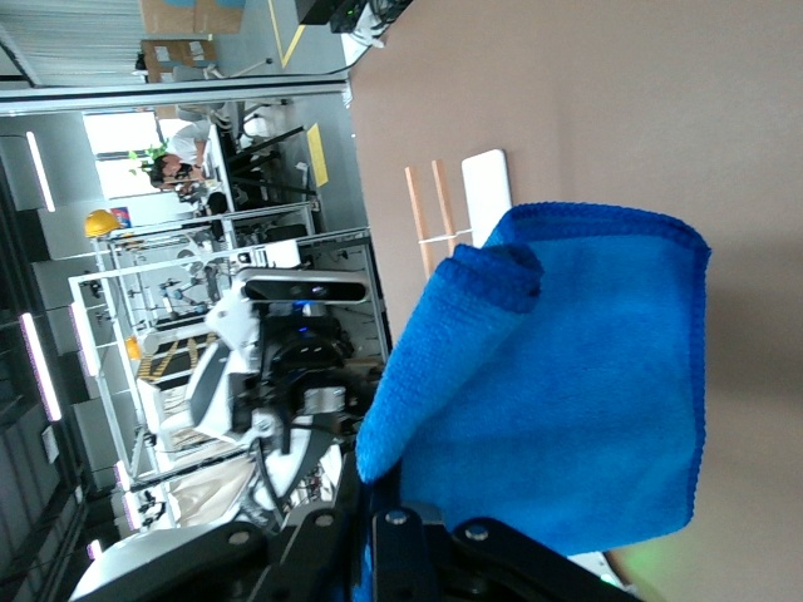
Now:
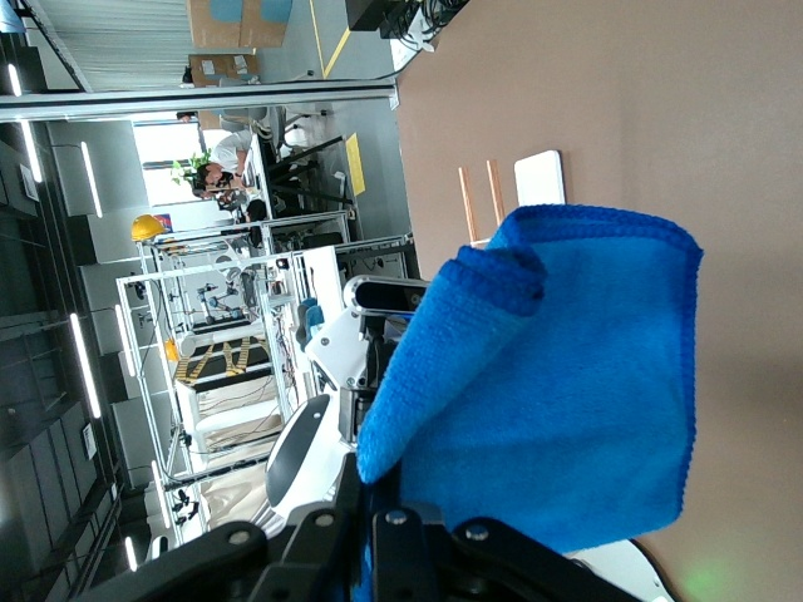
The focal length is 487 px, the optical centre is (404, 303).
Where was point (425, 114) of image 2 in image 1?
[378, 110]
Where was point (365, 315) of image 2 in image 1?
moved
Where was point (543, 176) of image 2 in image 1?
[490, 174]
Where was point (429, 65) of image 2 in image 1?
[380, 61]
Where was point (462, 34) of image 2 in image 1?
[410, 31]
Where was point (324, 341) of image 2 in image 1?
moved
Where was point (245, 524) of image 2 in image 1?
on the gripper
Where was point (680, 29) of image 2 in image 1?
[608, 36]
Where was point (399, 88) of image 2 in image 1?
[352, 83]
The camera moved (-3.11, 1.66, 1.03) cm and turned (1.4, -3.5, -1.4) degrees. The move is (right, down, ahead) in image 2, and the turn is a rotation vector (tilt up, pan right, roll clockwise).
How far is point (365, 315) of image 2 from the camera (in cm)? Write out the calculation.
Match in image 1: it moved, so can't triangulate
Depth by eye ≈ 30.8 cm
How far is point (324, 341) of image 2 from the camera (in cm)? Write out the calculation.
Match in image 1: it moved, so can't triangulate
Depth by eye ≈ 33.0 cm
